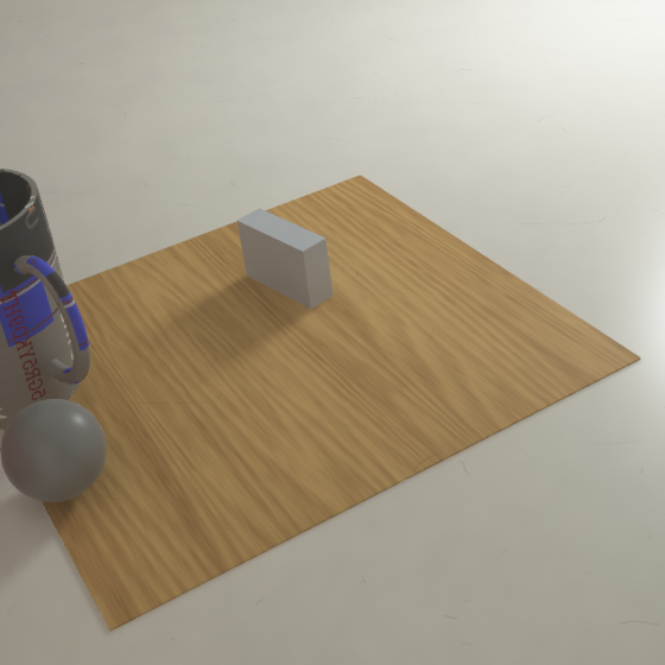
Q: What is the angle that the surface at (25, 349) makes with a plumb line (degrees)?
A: Approx. 3°.
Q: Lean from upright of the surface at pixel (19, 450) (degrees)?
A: Approx. 40°.
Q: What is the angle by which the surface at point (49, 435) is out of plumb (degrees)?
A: Approx. 55°.
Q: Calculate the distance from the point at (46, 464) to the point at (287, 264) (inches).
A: Approx. 9 inches.
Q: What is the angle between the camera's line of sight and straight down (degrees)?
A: Approx. 55°.
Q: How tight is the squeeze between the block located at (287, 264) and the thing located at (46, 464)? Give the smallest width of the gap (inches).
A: Approx. 7 inches.
